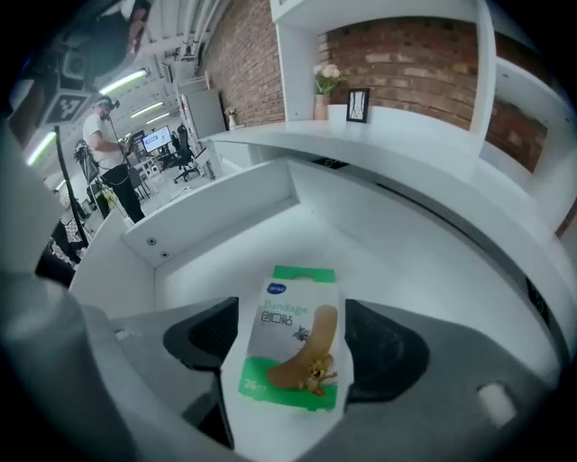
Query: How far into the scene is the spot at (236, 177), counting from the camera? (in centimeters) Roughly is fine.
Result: 18 centimeters.
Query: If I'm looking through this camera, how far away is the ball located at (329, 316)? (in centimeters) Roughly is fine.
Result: Not in frame.
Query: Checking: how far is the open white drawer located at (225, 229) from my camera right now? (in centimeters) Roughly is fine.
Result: 20 centimeters.
